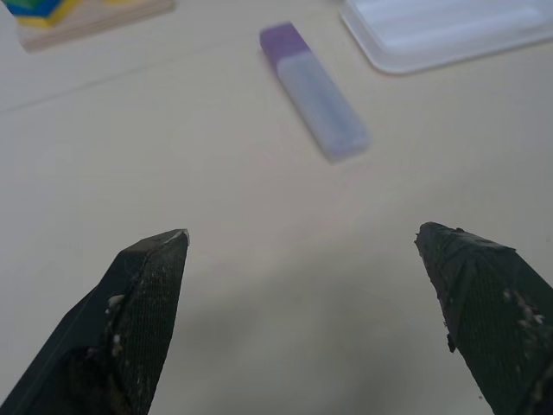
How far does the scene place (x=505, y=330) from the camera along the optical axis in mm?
66

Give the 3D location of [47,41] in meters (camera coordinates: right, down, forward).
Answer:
(-0.196, -0.144, 0.288)

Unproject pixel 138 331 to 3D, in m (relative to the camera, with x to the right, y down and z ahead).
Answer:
(-0.027, 0.024, 0.067)

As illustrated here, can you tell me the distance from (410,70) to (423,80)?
12 mm

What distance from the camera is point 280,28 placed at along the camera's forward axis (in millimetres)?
245

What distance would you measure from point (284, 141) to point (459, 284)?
0.458 ft

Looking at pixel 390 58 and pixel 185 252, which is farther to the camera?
pixel 390 58

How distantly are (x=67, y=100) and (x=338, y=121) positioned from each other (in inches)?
7.91

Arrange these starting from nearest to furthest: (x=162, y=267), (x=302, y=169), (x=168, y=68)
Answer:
(x=162, y=267) < (x=302, y=169) < (x=168, y=68)

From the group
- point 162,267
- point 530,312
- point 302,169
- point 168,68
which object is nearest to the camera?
point 530,312

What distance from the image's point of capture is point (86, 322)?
0.060 m

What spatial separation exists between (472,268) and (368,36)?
21.1cm

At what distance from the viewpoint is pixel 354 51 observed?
23.2 centimetres

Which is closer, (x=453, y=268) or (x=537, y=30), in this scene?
(x=453, y=268)

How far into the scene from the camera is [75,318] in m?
0.062

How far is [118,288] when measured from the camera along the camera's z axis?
6.6 cm

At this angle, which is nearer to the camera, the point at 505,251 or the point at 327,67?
the point at 505,251

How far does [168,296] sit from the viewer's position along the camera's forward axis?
0.084m

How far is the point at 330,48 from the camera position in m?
0.235

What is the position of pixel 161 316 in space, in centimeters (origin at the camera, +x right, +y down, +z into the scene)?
(-2.7, 2.5, 7.8)

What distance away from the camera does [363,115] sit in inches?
8.05

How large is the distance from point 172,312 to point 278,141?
137mm
